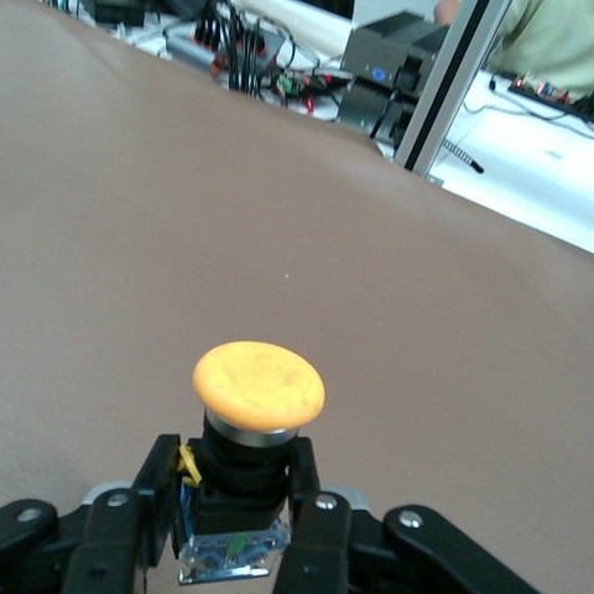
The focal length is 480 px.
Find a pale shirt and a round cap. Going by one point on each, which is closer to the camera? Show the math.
Pale shirt: pixel (563, 42), depth ≈ 119.1 cm
Round cap: pixel (264, 389), depth ≈ 13.4 cm
Comparison: 13.4 < 119.1
Answer: round cap
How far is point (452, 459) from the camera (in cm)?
29.5
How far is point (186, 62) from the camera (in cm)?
71.4
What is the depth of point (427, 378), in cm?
34.1
